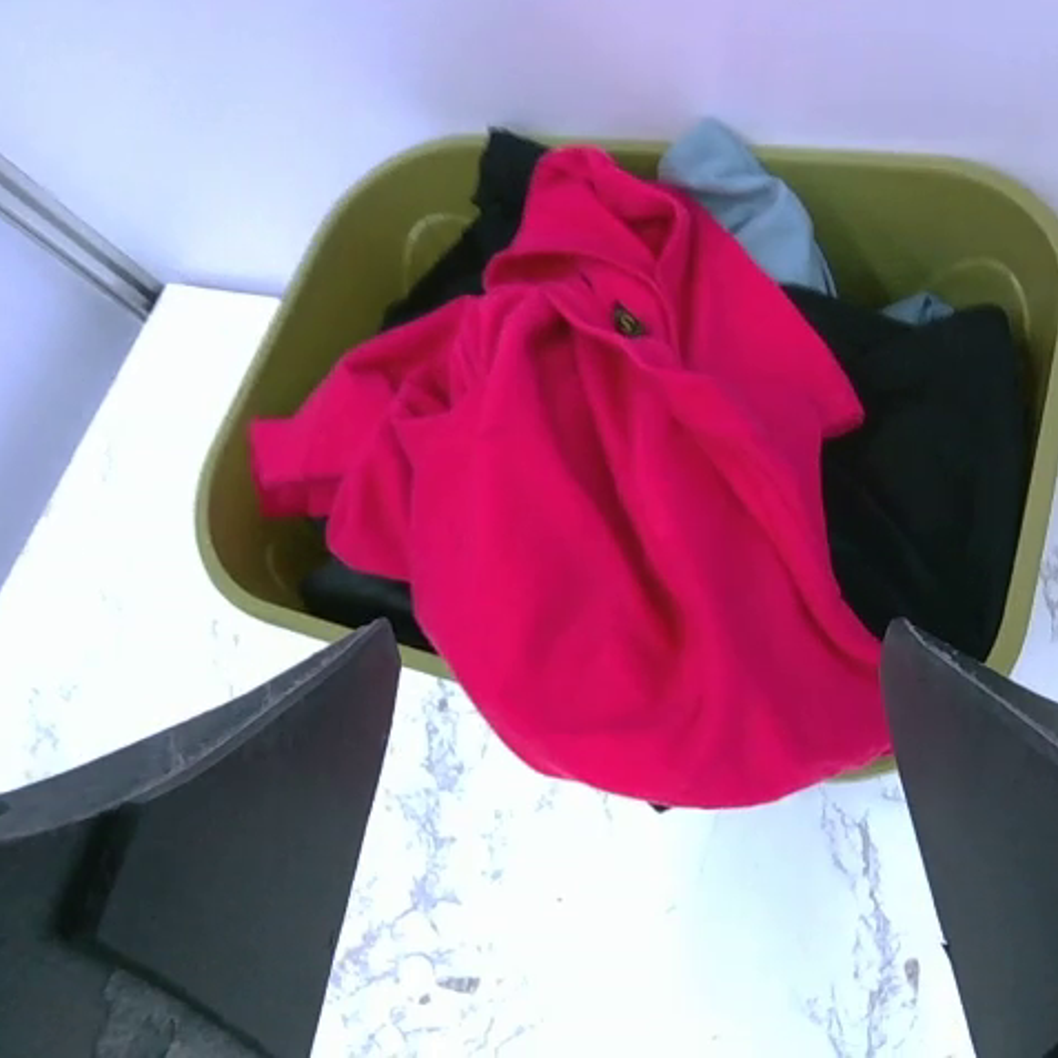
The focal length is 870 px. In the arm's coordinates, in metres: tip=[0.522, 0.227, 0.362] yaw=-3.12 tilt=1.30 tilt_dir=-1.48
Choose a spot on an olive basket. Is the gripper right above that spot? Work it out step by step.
Olive basket: pixel (1021, 238)
Where the gripper would land: (745, 767)
Error right in the image ≈ 0.126 m
Error up in the image ≈ 0.221 m
Image right, in the arm's axes = (cos(yaw), sin(yaw)) = (cos(-3.12), sin(-3.12)) = (-1.000, -0.022)
Image up, in the arm's axes = (-sin(yaw), cos(yaw)) = (0.022, -1.000)
Move = error right * image right + error up * image up = 0.126 * (-1.000, -0.022) + 0.221 * (0.022, -1.000) = (-0.121, -0.224) m
New position = tip + move = (0.522, 0.227) + (-0.121, -0.224) = (0.401, 0.003) m
Length of the move = sqrt((-0.121)^2 + (-0.224)^2) = 0.255 m
Lined up (within 0.02 m)? 0.255 >= 0.02, so no
